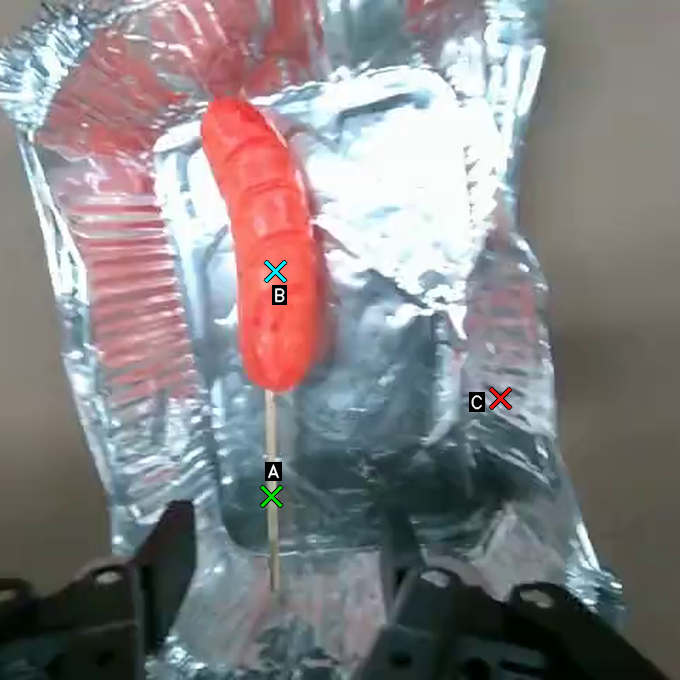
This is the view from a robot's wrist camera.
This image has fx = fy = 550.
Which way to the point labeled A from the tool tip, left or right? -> I'd say left.
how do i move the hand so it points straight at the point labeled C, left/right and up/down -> Translate 6.5 cm to the right and 3.2 cm up.
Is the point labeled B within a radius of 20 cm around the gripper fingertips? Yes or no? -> Yes
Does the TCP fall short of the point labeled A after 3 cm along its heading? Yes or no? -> Yes
